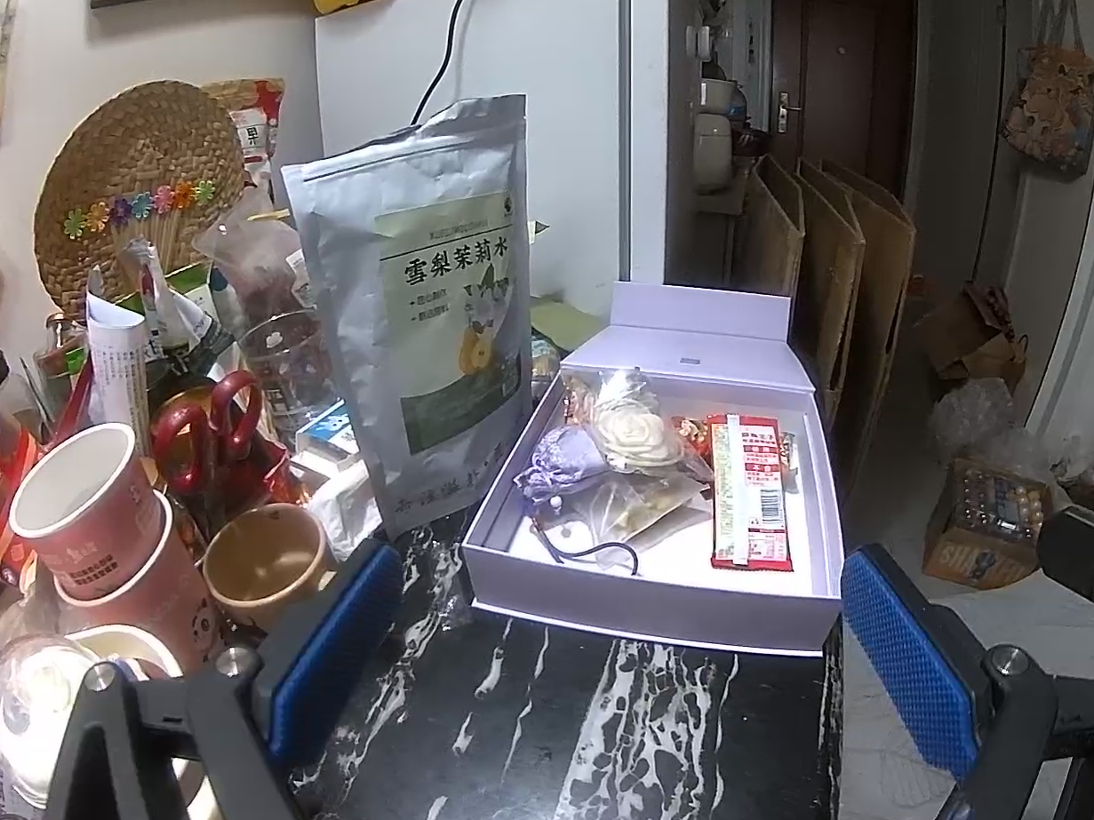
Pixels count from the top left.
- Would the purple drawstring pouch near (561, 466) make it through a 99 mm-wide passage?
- yep
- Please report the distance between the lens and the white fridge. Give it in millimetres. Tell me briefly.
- I'd say 584 mm.
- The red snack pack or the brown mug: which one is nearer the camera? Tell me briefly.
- I'd say the brown mug.
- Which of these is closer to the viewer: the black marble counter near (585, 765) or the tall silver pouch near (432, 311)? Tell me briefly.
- The black marble counter.
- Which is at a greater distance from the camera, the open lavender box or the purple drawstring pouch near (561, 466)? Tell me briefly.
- The more distant is the purple drawstring pouch.
